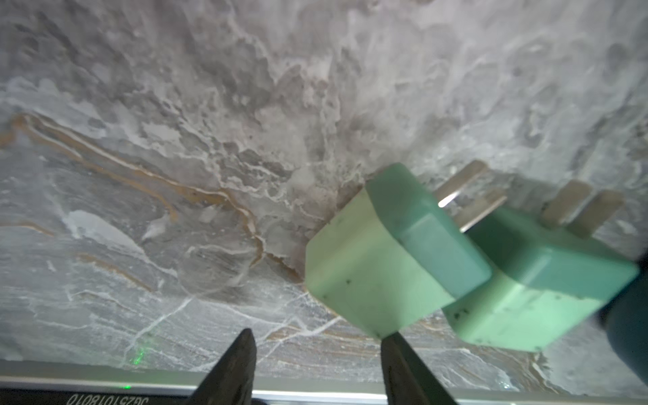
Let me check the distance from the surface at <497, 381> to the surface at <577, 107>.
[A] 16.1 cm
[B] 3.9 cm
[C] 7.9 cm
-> A
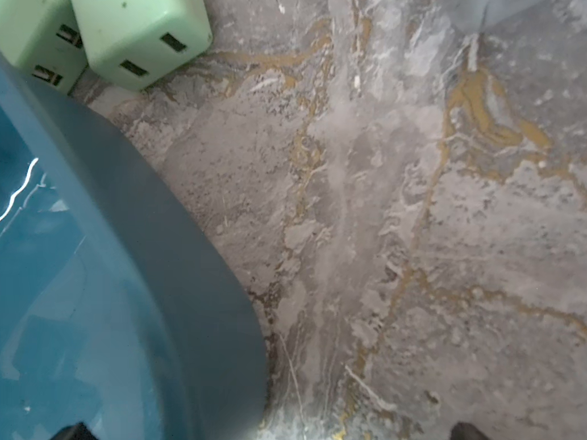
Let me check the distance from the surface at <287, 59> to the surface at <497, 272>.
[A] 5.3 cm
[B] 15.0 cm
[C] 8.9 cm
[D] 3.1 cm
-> C
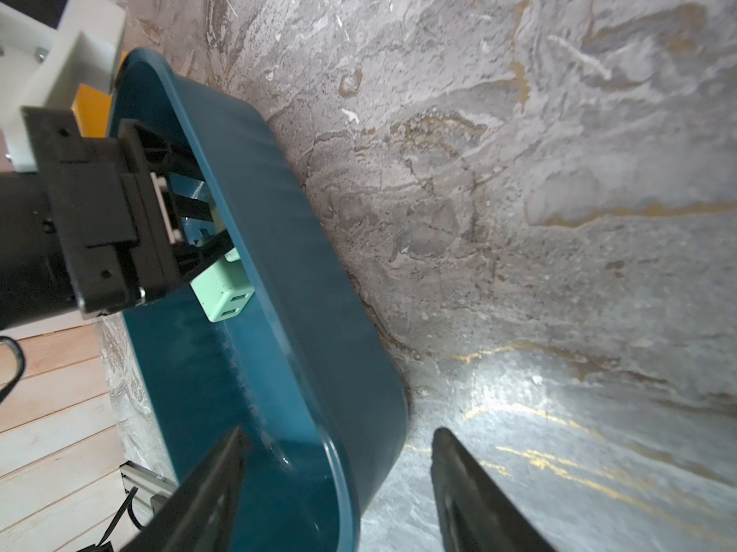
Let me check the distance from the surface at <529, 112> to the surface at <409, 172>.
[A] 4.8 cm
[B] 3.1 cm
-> A
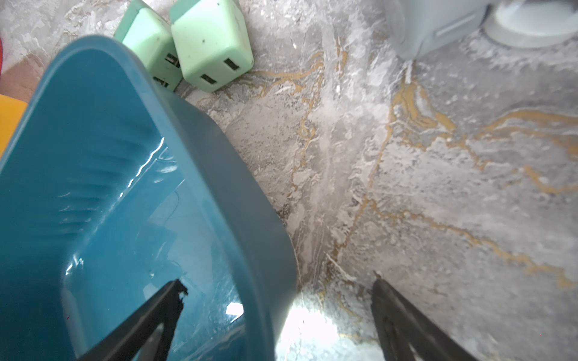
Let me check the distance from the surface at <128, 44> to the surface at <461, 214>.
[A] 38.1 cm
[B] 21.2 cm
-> B
